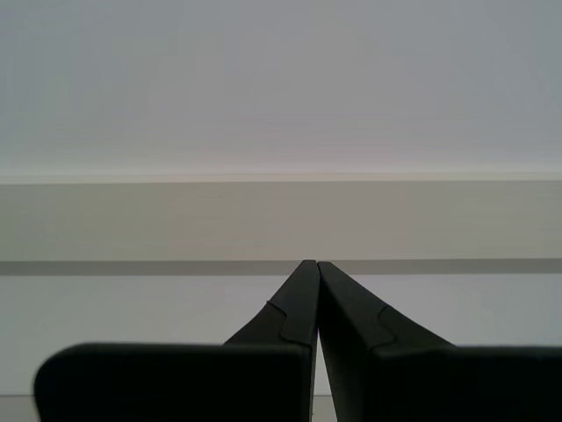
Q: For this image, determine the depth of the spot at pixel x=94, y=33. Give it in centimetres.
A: 27.5 centimeters
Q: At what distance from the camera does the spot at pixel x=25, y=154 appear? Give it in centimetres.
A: 30.6 centimeters
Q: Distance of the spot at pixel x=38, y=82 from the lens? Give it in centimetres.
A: 28.7 centimeters
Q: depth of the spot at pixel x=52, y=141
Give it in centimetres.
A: 30.1 centimeters
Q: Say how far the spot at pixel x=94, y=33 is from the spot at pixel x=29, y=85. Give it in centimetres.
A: 7.3 centimeters
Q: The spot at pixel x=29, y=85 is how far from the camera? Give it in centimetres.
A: 28.8 centimeters
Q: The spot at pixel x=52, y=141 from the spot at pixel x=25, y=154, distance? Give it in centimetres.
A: 3.0 centimeters
